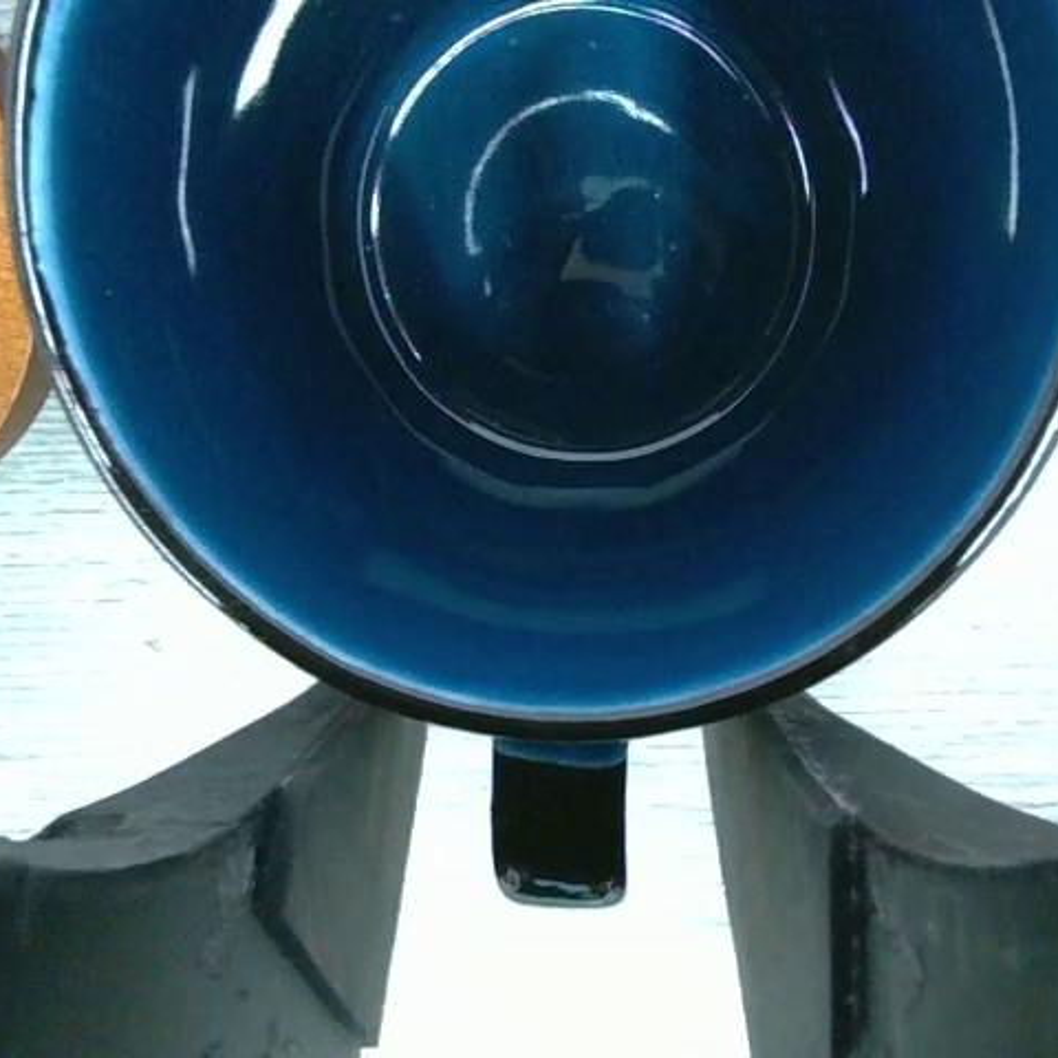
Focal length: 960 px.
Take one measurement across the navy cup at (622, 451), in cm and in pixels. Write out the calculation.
True size ≈ 8.3 cm
Edge pixels: (91, 451), (1045, 451)
Size in pixels = 1045 - 91 = 954 px
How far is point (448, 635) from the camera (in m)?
0.098
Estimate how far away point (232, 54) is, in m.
0.096
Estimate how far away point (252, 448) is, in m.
0.100
